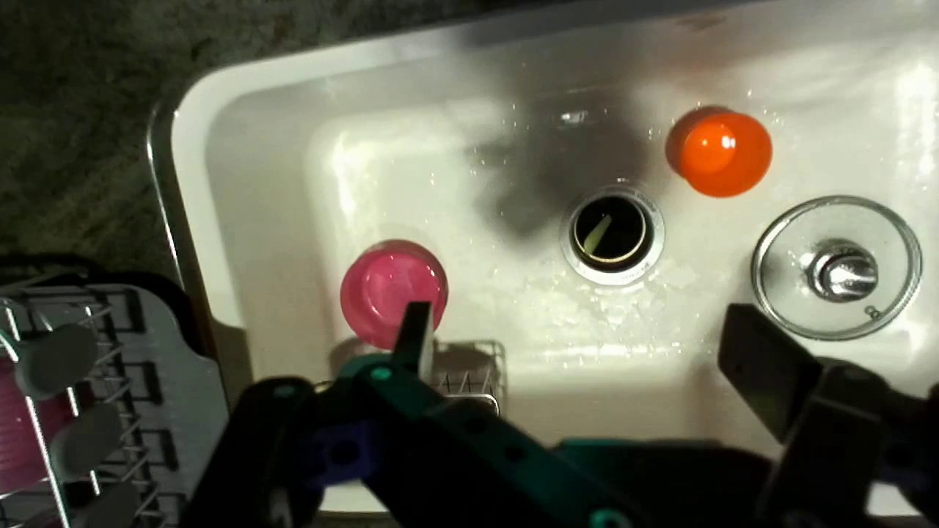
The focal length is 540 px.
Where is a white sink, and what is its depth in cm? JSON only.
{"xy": [587, 395], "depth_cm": 62.6}
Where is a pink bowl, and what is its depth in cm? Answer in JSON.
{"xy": [392, 290], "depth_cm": 64.6}
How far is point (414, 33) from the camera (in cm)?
42.3
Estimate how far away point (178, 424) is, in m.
0.45
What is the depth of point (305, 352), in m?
0.58
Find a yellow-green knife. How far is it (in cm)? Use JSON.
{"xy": [598, 232], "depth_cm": 60.6}
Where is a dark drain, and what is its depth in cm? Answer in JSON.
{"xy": [612, 276], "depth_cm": 61.2}
